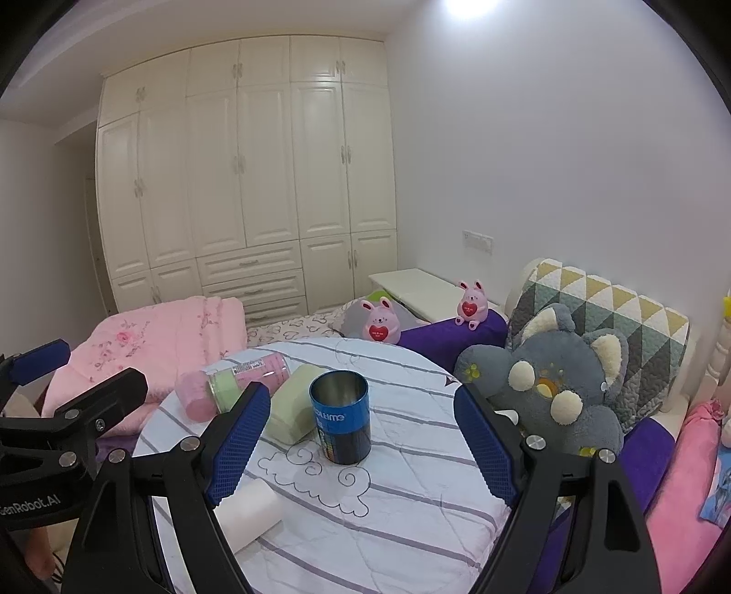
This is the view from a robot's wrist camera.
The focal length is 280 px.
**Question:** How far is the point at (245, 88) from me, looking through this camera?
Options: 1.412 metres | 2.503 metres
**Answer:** 1.412 metres

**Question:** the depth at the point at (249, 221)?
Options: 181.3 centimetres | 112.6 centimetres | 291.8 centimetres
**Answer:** 181.3 centimetres

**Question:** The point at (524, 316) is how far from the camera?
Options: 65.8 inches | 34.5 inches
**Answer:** 34.5 inches

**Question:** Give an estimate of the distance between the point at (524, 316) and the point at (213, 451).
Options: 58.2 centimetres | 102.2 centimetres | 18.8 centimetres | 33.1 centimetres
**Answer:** 102.2 centimetres

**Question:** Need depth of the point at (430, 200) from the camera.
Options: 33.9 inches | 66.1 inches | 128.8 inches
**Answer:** 66.1 inches

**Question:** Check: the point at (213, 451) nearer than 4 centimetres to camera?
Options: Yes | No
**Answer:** No

